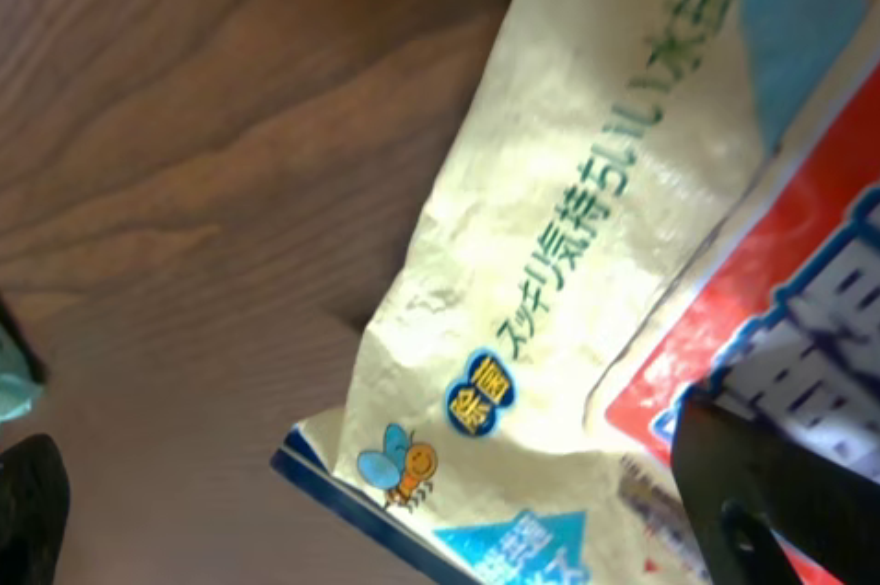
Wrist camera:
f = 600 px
Prompt: Gripper needs to face the printed packet. What's the shift across and up/down in mm? No need to be exact. Just the number. Use signs: + is right and up.
Response: (46, 46)

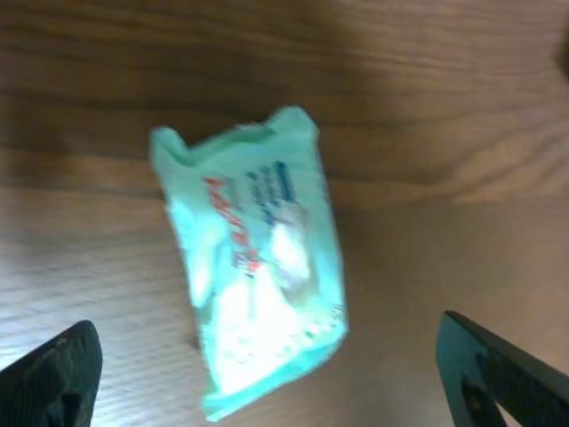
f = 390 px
Prompt: Gripper needs to face the pale green wipes packet. What's the shift across and up/down in mm? No need to be exact. Just the number. Positive means right and up.
Response: (-6, 20)

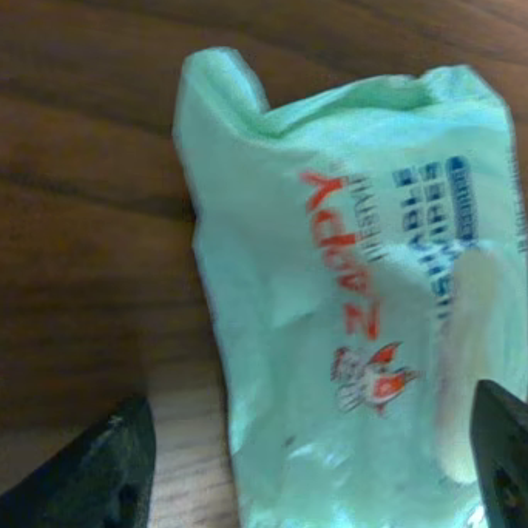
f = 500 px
Prompt: Gripper needs to face the pale green wipes packet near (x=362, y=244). What's the shift across and up/down in mm? No need to be exact. Just the number. Count right and up as positive.
Response: (10, 39)

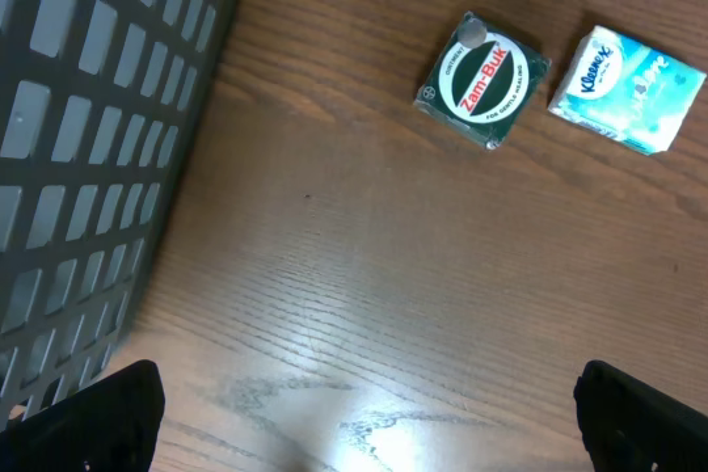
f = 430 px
Prompt: Gripper needs to face the Kleenex tissue pack. What's the shift across and up/down in mm? No need to be exact. Just the number. Count right and up as positive.
Response: (161, 40)

